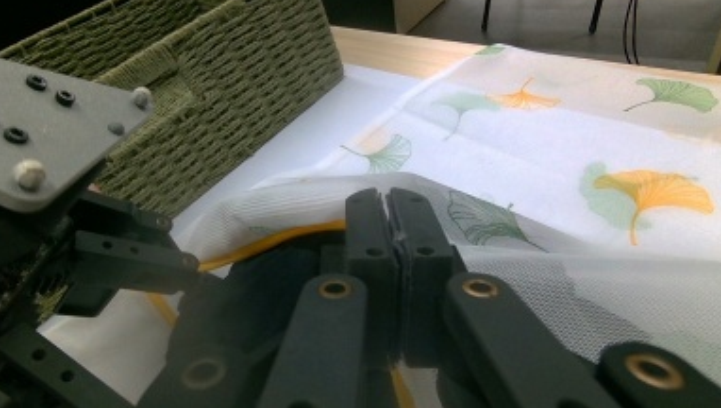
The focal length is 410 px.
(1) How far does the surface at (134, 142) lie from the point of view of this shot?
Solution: About 12 inches.
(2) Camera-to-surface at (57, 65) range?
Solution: About 18 inches.
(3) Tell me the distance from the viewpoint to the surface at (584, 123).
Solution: About 11 inches.
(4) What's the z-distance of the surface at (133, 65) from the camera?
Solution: About 11 inches.
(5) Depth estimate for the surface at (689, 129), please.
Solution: About 10 inches.
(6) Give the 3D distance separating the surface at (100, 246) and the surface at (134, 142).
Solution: About 7 inches.
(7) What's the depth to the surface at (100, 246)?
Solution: About 6 inches.
